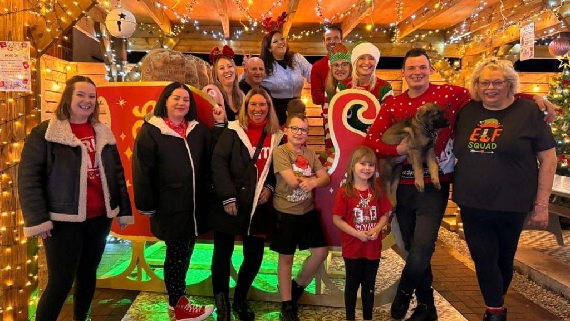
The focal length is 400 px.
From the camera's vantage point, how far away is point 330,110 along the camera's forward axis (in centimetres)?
287

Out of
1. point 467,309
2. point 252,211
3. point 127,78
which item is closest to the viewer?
point 252,211

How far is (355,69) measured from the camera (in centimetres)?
290

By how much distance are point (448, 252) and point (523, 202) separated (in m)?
2.89

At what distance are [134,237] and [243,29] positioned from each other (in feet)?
16.1

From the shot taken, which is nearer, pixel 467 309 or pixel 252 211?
pixel 252 211

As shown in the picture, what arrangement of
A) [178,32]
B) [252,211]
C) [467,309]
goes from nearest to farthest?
1. [252,211]
2. [467,309]
3. [178,32]

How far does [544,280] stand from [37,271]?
446 cm

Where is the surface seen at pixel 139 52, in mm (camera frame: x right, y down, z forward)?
(-2666, -1973, 7234)

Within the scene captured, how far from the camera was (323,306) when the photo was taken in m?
3.18

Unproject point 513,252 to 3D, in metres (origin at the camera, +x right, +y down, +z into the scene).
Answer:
(1.40, 0.56, 2.42)

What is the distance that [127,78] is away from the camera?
4.51m

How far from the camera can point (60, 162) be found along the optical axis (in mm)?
2133

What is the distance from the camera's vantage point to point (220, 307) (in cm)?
271

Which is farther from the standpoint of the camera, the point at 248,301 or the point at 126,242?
the point at 126,242

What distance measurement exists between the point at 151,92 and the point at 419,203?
6.79ft

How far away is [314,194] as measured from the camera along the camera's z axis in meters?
2.88

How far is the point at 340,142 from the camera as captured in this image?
9.47 ft

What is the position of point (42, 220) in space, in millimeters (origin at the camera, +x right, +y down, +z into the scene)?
(-1266, 312, 2059)

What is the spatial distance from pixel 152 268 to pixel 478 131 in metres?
3.16

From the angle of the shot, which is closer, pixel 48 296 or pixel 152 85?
pixel 48 296

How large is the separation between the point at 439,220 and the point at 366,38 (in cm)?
549

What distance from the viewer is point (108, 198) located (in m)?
2.30
